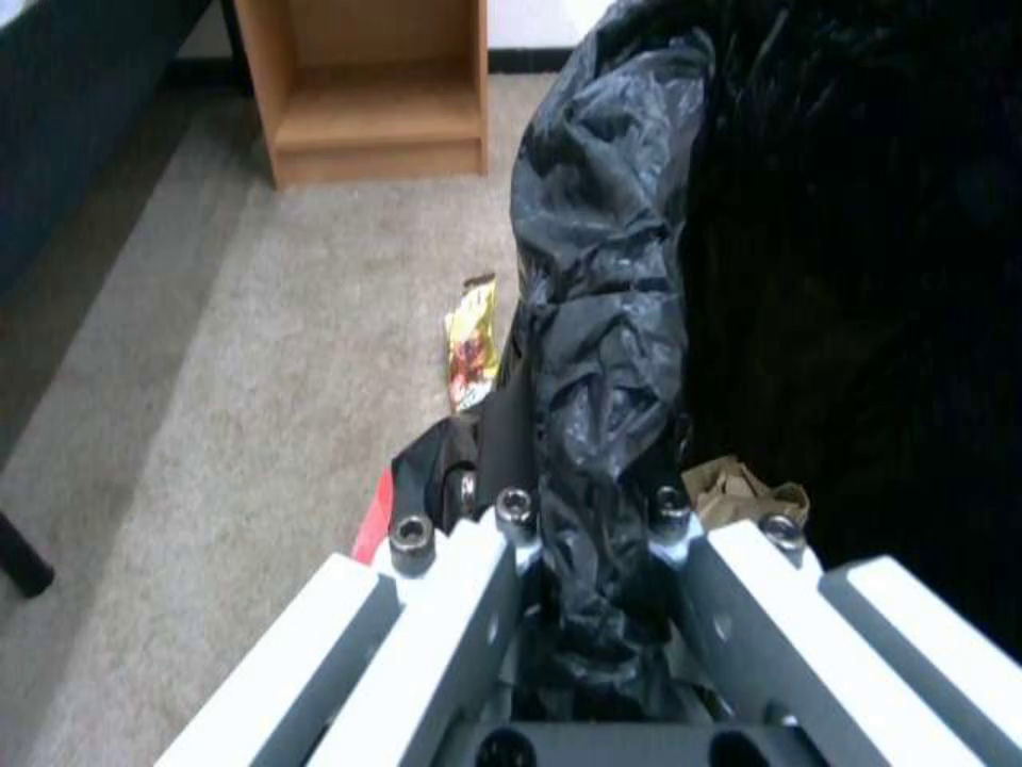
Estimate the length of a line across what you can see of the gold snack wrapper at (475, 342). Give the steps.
Actual size ≈ 6.0 cm
Edge pixels: (448, 343), (493, 342)
Size in the image = √((493 − 448)² + (343 − 342)²) = 45 px
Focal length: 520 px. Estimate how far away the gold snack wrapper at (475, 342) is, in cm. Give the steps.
Depth = focal length × actual size / size in the image = 520 × 6.0 / 45 = 69.3 cm
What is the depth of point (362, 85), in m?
1.016
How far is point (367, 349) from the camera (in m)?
0.702
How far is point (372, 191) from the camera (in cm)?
92.5
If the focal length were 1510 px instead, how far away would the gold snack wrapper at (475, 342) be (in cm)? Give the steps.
Depth = focal length × actual size / size in the image = 1510 × 6.0 / 45 = 201.3 cm
